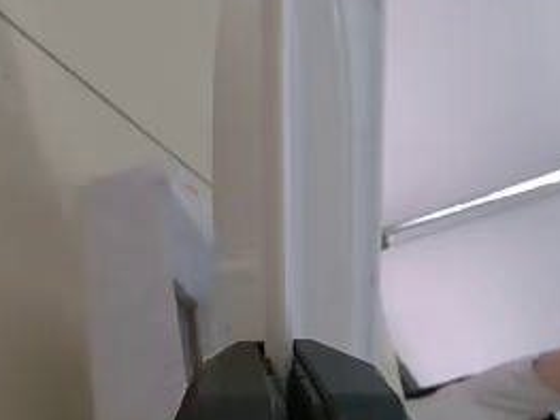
### Is the surface at (544, 404) nearer the camera than the surface at (52, 43) is? (yes/no)
No

### Estimate depth: the surface at (254, 354). Round it.
0.09 meters

### What is the distance between the camera and the surface at (480, 406)? Round it.
1.07 meters

